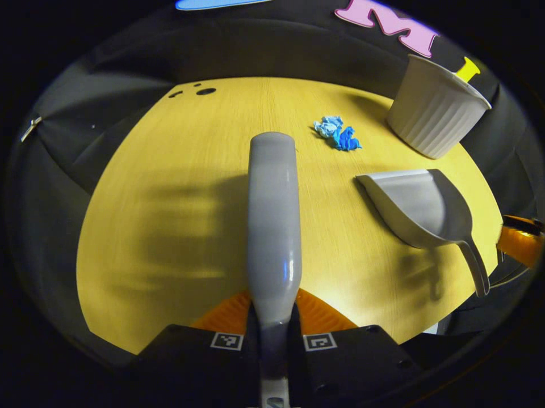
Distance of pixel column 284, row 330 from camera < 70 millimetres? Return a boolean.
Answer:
False
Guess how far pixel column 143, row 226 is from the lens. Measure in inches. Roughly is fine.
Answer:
7
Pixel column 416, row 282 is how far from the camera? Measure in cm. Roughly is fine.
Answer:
16
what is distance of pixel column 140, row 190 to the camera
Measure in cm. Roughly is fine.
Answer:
21
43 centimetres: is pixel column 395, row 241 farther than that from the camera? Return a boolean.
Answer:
False
